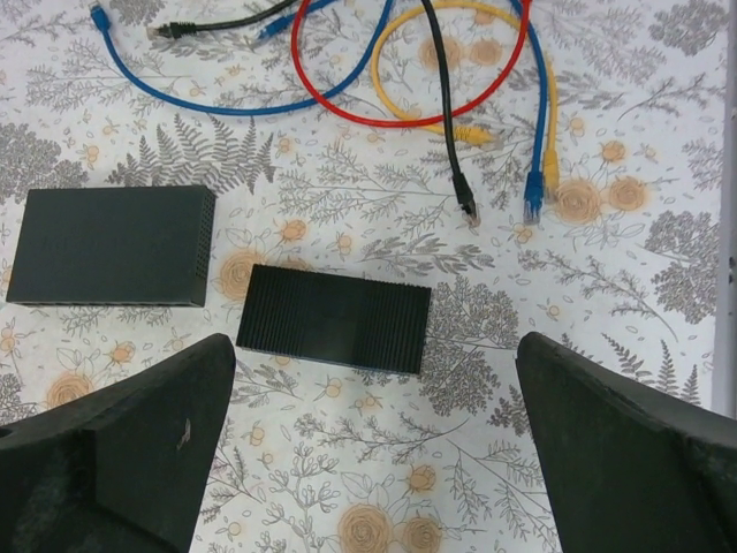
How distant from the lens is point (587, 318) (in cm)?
37.8

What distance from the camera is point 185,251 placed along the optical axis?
0.402 m

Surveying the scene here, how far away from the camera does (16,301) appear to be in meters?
0.406

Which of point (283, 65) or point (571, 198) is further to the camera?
point (283, 65)

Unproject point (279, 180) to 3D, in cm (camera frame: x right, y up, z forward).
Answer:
(-7.7, 8.4, 43.7)

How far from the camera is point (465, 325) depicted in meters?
0.387

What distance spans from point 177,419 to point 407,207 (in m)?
0.330

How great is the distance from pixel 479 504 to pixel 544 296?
0.162m

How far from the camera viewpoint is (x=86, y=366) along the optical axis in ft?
1.350

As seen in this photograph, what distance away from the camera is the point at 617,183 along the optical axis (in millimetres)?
403

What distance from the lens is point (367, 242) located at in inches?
16.27

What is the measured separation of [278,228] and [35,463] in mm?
368

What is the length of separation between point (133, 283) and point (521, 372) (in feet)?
1.129

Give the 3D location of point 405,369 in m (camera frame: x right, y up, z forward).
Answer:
(0.027, -0.067, 0.357)

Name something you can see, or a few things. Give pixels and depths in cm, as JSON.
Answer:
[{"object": "ribbed box", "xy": [375, 347], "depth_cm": 36.6}]

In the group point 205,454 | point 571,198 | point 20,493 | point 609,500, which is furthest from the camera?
point 571,198

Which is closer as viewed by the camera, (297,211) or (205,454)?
(205,454)

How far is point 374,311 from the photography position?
0.372 metres
